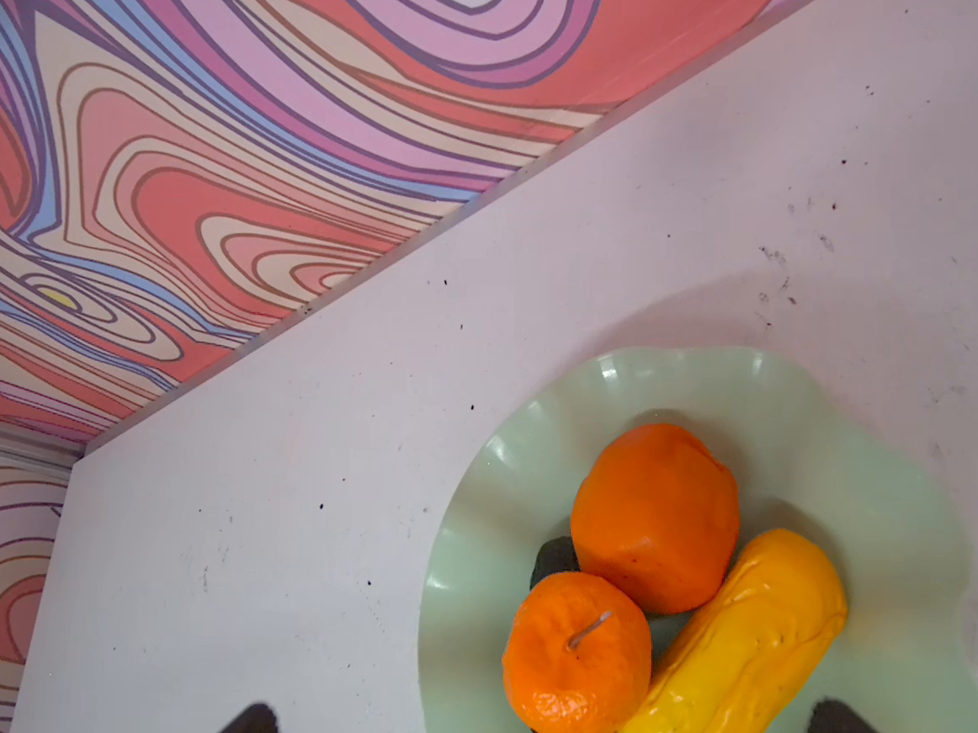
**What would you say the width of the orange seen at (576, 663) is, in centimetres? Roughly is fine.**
5 centimetres

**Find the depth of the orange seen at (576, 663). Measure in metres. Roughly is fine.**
0.21 metres

